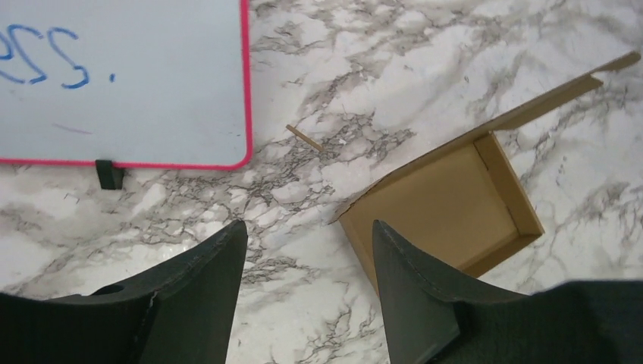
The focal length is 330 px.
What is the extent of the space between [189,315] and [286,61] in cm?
34.7

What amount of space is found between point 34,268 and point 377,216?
1.140 ft

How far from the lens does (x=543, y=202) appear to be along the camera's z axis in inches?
16.21

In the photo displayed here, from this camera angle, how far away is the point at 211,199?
0.348 m

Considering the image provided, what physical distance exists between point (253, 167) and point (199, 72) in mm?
124

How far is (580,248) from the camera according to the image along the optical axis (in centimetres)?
41.2

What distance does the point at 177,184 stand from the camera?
1.129ft

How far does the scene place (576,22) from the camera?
1.500 ft

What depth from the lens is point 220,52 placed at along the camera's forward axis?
0.824ft

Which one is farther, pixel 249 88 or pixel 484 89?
pixel 484 89

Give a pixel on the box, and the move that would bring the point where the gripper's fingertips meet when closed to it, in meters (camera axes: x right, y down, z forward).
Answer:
(448, 201), offset (0.154, 0.000, 0.239)

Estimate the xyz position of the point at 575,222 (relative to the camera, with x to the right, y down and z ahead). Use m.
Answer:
(0.320, 0.047, 0.416)

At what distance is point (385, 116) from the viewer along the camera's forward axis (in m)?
0.392

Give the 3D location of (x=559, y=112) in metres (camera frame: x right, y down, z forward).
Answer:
(0.311, -0.097, 0.432)

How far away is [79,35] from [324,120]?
0.759 ft

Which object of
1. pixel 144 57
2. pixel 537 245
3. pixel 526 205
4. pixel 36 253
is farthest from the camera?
pixel 537 245

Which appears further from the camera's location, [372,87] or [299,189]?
[372,87]

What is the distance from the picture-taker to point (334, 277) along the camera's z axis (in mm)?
358
